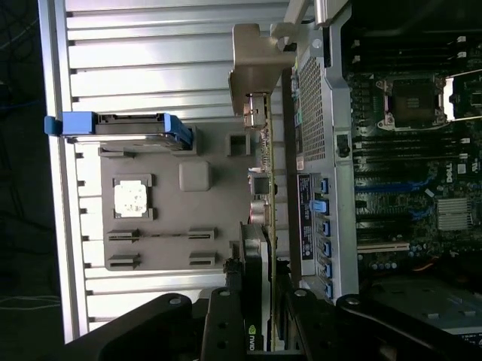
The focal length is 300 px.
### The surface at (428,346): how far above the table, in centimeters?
approx. 34.1 cm

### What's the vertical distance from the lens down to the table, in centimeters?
approx. 41.7 cm

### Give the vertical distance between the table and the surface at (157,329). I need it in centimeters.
approx. 33.0 cm

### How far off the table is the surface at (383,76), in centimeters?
approx. 0.0 cm

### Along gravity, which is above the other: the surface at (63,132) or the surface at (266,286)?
the surface at (266,286)

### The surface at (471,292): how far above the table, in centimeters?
approx. 7.2 cm

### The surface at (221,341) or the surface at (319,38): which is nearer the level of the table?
the surface at (319,38)

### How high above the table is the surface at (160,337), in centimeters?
approx. 32.8 cm

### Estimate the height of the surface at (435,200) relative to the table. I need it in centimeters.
approx. 0.0 cm

